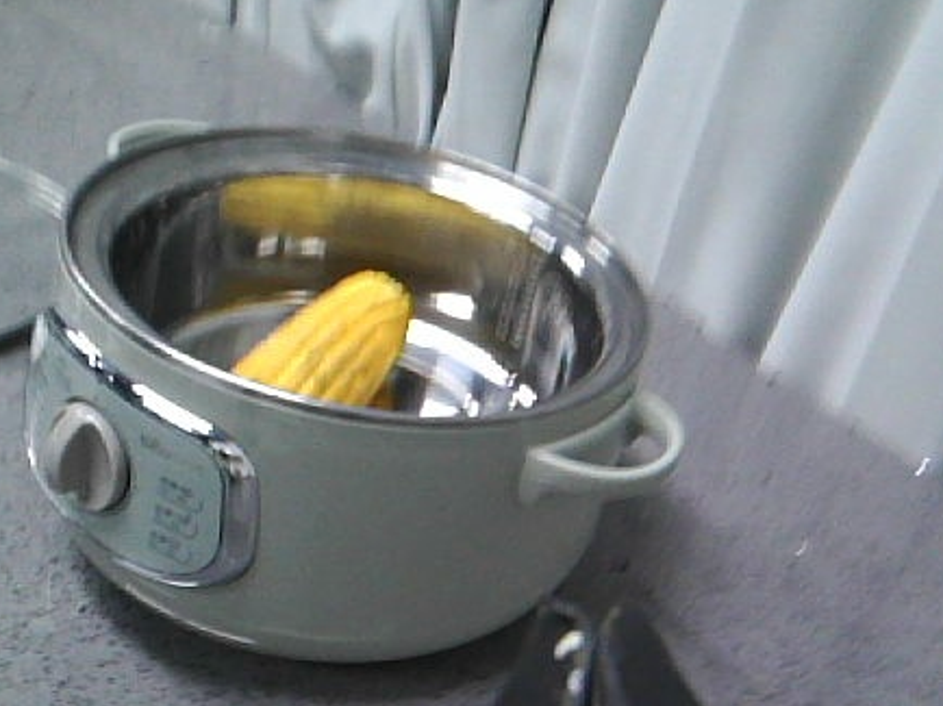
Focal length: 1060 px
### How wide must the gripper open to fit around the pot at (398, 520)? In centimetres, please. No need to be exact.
23 centimetres, roughly.

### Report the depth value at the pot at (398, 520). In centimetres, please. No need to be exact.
37 centimetres from the camera.

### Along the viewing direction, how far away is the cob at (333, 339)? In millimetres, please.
It's 452 millimetres away.

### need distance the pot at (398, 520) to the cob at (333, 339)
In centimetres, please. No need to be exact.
roughly 11 centimetres

